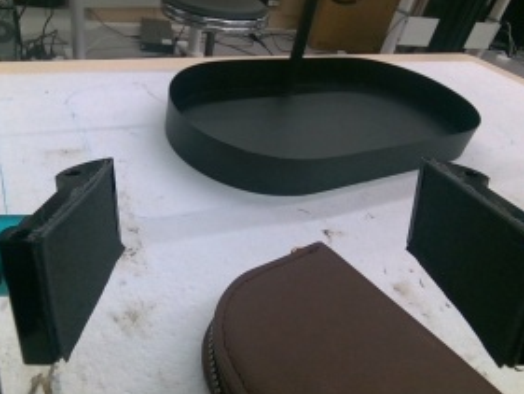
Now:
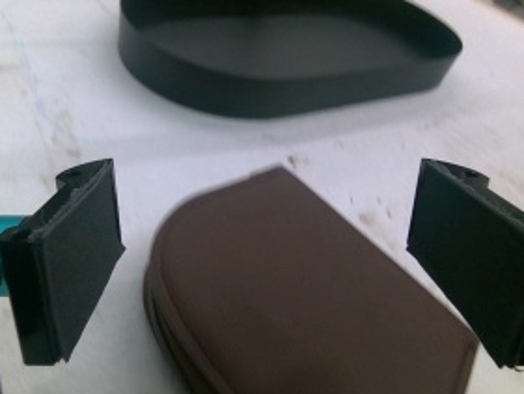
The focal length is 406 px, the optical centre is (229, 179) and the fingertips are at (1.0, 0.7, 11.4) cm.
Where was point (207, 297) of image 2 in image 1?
[265, 367]
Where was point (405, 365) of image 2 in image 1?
out of view
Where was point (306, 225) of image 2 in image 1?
[347, 297]
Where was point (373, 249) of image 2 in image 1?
[408, 316]
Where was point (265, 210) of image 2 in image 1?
[309, 283]
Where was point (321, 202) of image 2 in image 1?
[357, 273]
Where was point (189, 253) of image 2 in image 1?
[246, 325]
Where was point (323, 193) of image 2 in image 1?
[358, 264]
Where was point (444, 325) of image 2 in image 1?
out of view
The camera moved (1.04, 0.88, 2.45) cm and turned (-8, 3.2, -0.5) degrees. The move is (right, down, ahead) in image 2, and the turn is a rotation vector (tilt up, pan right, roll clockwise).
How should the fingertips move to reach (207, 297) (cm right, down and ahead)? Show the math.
Match in image 1: (265, 367)
Lens distortion: small
Corrected for the turn = (265, 367) rotated by (8, -3.2, 0.5) degrees = (240, 302)
Parallax in x = 240 - 207 = 33 px
Pixels from centre = 240 - 229 = 11 px
Depth = (focal length × move right - pixels from centre × move ahead) / parallax = (406 × 1.04 - 11 × 2.45) / 33 = (422.24 - 26.95) / 33 = 395.29 / 33 = 12.0 cm
Right of the camera = (x - centre x) × depth / focal length = (207 - 229) × 12.0 / 406 = -0.7 cm
Down from the camera = (y - centre y) × depth / focal length = (297 - 179) × 12.0 / 406 = 3.5 cm
Offset = (right, down, depth) - fingertips = (-0.7, 3.5, 12.0) - (1.0, 0.7, 11.4) = (-1.7, 2.8, 0.6) cm
Between the fingers? no
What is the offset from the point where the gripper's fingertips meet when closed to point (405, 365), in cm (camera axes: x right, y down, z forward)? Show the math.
Match in image 1: out of view, so can't triangulate
Depth ≈ 12.3 cm
Right of the camera = (x - centre x) × depth / focal length = (405 - 229) × 12.3 / 406 = 5.3 cm
Down from the camera = (y - centre y) × depth / focal length = (365 - 179) × 12.3 / 406 = 5.6 cm
Offset = (right, down, depth) - fingertips = (5.3, 5.6, 12.3) - (1.0, 0.7, 11.4) = (4.3, 4.9, 0.9) cm
Between the fingers? no
